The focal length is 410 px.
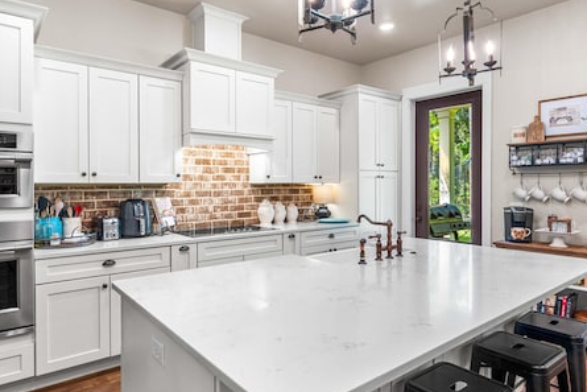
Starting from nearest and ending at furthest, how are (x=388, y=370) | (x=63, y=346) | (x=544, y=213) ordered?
1. (x=388, y=370)
2. (x=63, y=346)
3. (x=544, y=213)

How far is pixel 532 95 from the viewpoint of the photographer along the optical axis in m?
3.95

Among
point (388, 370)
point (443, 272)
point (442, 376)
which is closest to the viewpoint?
point (388, 370)

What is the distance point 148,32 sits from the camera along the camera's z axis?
143 inches

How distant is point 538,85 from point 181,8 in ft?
11.1

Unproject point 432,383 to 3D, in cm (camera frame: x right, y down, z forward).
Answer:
(48, 65, 145)

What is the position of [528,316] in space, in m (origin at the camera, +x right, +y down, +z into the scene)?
(1.21, 0.62, 2.18)

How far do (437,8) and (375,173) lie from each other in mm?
1770

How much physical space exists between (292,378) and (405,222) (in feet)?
14.1

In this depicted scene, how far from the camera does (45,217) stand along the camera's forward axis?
2949 mm

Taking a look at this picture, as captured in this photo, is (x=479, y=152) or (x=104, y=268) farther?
(x=479, y=152)

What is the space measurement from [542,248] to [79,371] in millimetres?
3761

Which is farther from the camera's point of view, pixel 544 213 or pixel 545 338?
pixel 544 213

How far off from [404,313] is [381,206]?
344 cm

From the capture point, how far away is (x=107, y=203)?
3357 mm

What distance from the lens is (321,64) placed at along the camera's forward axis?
5066 mm

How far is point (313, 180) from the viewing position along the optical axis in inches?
178

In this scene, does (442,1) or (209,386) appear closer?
(209,386)

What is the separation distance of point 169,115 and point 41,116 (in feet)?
3.14

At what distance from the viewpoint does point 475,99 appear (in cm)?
449

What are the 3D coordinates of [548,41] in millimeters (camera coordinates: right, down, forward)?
(2327, -1417, 3852)

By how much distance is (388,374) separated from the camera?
1.00 meters

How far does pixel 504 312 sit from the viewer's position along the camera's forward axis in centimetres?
143
